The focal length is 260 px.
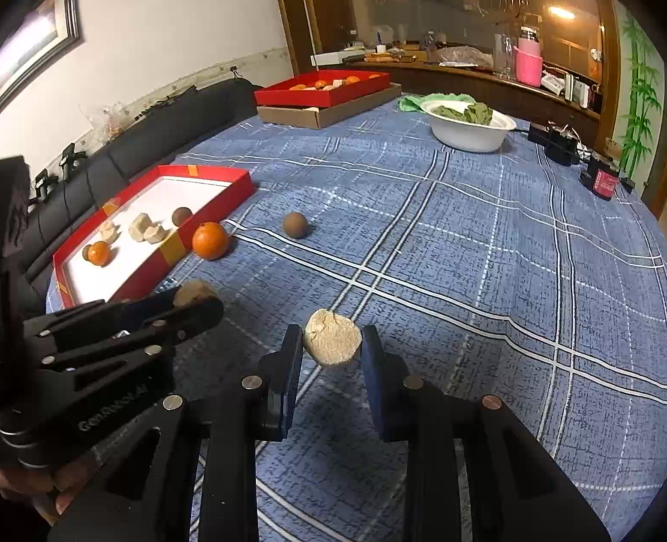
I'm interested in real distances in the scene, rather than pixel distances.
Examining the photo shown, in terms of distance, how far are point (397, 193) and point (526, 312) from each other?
16.8 cm

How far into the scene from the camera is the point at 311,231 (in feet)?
0.77

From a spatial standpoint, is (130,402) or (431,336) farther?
(431,336)

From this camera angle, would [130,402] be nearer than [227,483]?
No

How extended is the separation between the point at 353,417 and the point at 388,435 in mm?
69

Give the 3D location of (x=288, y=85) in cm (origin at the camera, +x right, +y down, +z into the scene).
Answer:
(-11.7, -48.5, 55.8)

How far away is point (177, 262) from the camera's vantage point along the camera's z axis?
0.23 metres

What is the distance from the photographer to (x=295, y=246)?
0.733ft

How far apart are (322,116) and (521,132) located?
1.307 ft

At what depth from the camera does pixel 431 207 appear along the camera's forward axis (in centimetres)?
23.7

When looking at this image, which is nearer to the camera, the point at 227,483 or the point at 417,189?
the point at 227,483

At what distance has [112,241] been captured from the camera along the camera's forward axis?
10.71 inches

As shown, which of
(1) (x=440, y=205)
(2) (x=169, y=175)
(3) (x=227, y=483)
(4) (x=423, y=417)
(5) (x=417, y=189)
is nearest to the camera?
(3) (x=227, y=483)

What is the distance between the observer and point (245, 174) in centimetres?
28.3

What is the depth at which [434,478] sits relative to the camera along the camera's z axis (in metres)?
0.04

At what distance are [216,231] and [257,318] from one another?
0.09 metres

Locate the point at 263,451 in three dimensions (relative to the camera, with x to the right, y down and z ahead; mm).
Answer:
(-37, 97, 114)

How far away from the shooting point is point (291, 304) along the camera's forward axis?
18.2cm

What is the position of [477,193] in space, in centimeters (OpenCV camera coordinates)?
(15.5, -8.3, 24.5)

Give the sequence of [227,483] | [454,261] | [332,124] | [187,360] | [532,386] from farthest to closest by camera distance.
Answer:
[332,124] → [454,261] → [187,360] → [532,386] → [227,483]

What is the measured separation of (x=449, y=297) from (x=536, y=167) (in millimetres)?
295

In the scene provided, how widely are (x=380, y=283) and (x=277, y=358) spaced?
0.11 metres

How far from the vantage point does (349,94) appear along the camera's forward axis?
0.44 m
